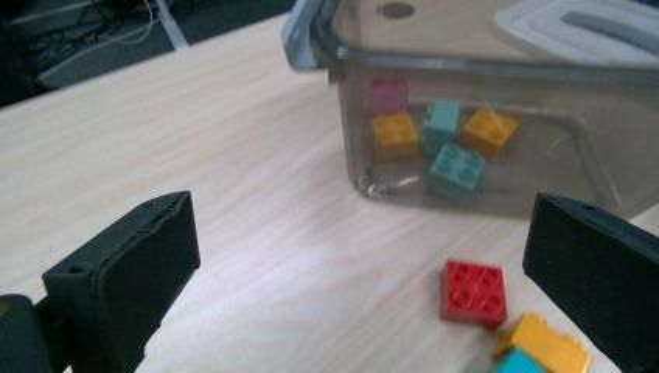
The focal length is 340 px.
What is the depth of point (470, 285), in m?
0.193
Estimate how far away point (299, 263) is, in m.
0.228
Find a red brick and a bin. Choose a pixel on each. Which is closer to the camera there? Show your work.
Red brick: pixel (473, 292), depth ~ 18.9 cm
Bin: pixel (543, 70), depth ~ 13.4 cm
Compare the depths: 13.4 < 18.9
Closer: bin
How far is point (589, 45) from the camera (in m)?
0.286
